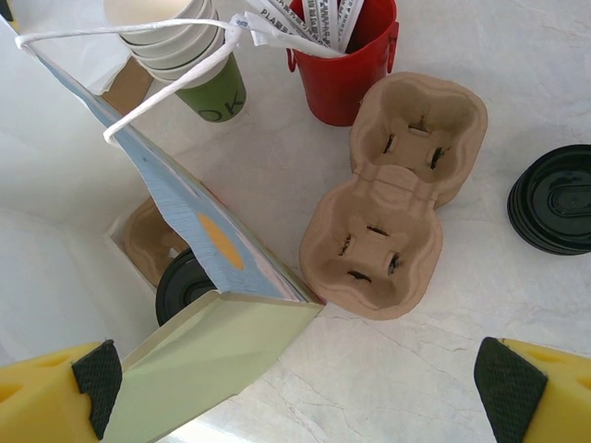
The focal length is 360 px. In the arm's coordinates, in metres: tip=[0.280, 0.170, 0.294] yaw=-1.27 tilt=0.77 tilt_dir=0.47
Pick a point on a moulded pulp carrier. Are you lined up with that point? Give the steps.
Moulded pulp carrier: pixel (388, 212)
Where the gripper would land if lowered vertically: (342, 340)
Gap right in the image ≈ 0.046 m
Gap up in the image ≈ 0.104 m
Image right, in the arm's axes = (cos(yaw), sin(yaw)) = (cos(-1.27), sin(-1.27)) = (0.296, -0.955)
Image up, in the arm's axes = (-sin(yaw), cos(yaw)) = (0.955, 0.296)
Move = gap right * image right + gap up * image up = 0.046 * (0.296, -0.955) + 0.104 * (0.955, 0.296) = (0.113, -0.013) m
Target = tip + move = (0.280, 0.170) + (0.113, -0.013) = (0.393, 0.157) m
Length of the move = sqrt(0.113^2 + (-0.013)^2) = 0.114 m
Lined up (within 0.02 m)? 0.114 >= 0.02, so no
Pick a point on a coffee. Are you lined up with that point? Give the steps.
Coffee: pixel (182, 282)
Where the gripper would land if lowered vertically: (342, 340)
Gap right in the image ≈ -0.113 m
Gap up in the image ≈ 0.044 m
Image right, in the arm's axes = (cos(yaw), sin(yaw)) = (cos(-1.27), sin(-1.27)) = (0.296, -0.955)
Image up, in the arm's axes = (-sin(yaw), cos(yaw)) = (0.955, 0.296)
Move = gap right * image right + gap up * image up = -0.113 * (0.296, -0.955) + 0.044 * (0.955, 0.296) = (0.009, 0.121) m
Target = tip + move = (0.280, 0.170) + (0.009, 0.121) = (0.289, 0.291) m
Length of the move = sqrt(0.009^2 + 0.121^2) = 0.121 m
Lined up (within 0.02 m)? 0.121 >= 0.02, so no
